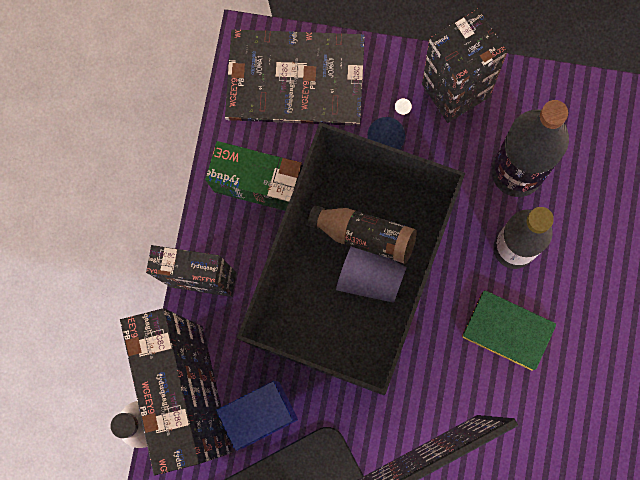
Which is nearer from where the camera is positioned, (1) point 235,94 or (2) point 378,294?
(2) point 378,294

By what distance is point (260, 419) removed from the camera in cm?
134.1

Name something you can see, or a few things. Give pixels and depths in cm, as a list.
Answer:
- box (174, 390): 116.4 cm
- bottle (531, 149): 125.8 cm

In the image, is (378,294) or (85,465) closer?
(378,294)

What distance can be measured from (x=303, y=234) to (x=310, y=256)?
3.4cm

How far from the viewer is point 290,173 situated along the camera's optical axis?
1399 millimetres

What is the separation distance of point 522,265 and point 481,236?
0.250 ft

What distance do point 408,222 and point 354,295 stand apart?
131 millimetres

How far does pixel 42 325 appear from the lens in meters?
2.135

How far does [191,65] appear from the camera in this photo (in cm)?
221.1

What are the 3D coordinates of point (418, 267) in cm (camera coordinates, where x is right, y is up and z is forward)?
(14.1, -3.9, 145.3)

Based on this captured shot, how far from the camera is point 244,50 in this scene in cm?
150.7

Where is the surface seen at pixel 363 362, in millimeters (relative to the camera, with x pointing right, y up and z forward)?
(62, -173, 1435)

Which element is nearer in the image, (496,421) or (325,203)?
(496,421)

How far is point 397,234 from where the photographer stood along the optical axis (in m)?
1.347

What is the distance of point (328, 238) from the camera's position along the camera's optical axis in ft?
4.810

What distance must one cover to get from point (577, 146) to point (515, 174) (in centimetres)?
17.5

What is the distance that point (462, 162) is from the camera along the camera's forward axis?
1.477 m
